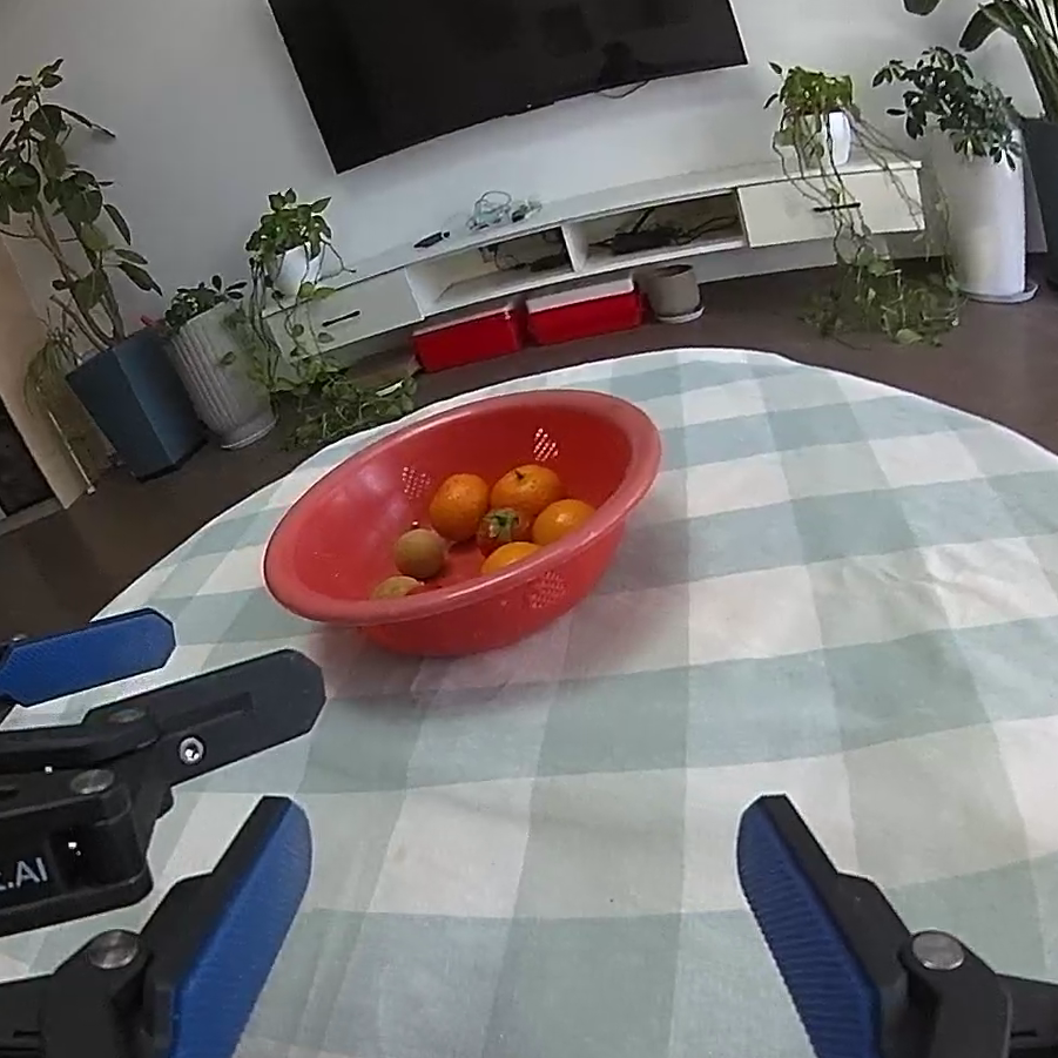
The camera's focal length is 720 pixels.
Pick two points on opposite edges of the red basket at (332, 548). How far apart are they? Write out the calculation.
Physical size: about 17.5 cm
Edge pixels: (298, 614), (658, 435)
Size in the image = sqrt((658 - 298)^2 + (614 - 435)^2) = 402 px
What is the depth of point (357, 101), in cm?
180.4
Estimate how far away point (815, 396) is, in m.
0.421
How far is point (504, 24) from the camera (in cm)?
160.0
